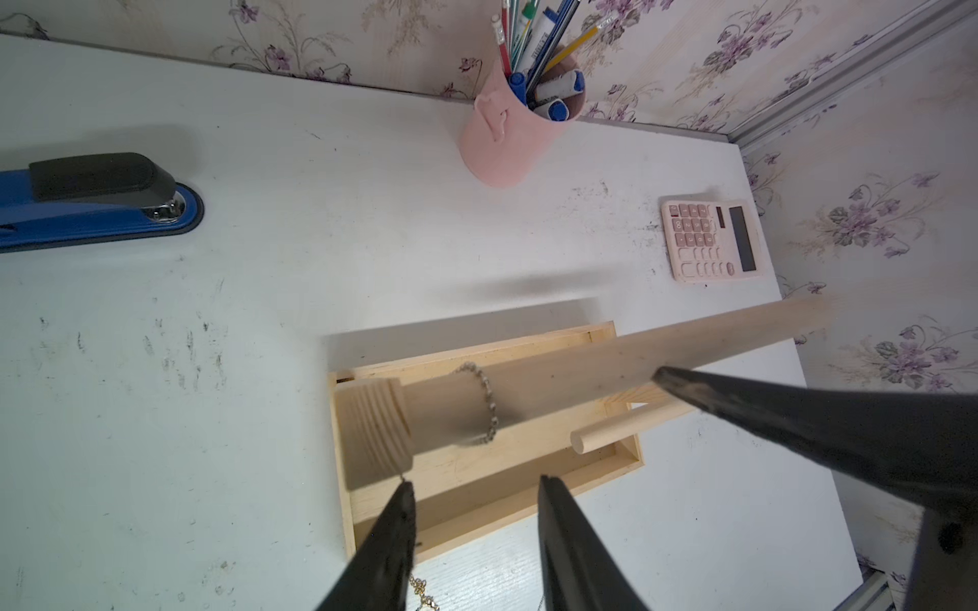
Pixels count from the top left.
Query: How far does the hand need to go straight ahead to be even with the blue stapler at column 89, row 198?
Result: 16.7 cm.
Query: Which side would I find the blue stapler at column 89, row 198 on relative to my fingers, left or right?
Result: left
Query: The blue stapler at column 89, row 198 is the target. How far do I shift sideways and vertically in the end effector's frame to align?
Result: Left by 25.8 cm, then up by 4.3 cm.
